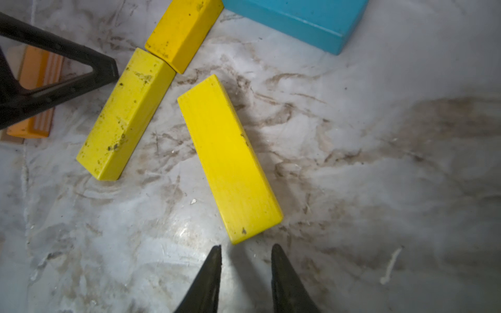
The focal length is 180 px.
<question>What is the longest dimension of the yellow plank near x=248, y=204?</question>
<answer>8.8 centimetres</answer>
<question>Exceeds 5 centimetres in width: the yellow plank near x=248, y=204? Write 1 for yes and 0 for no.</question>
<answer>0</answer>
